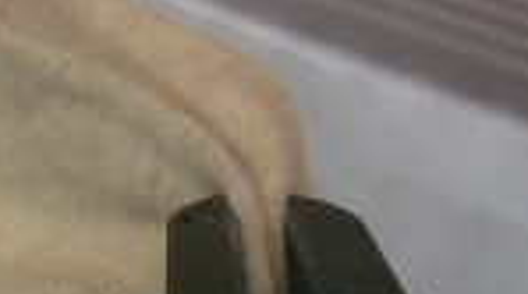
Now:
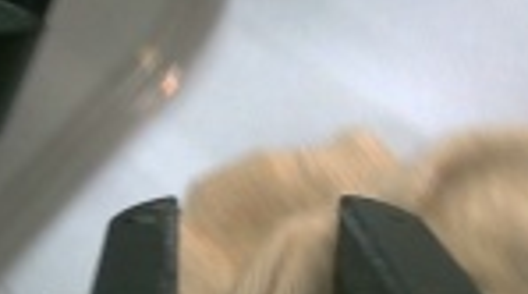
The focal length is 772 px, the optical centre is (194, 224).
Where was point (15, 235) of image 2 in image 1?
out of view
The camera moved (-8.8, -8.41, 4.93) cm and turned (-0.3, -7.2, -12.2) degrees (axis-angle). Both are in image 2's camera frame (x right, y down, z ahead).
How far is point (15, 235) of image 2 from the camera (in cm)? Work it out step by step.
Same point in image 1: out of view, so can't triangulate
Depth by eye ~ 16.2 cm
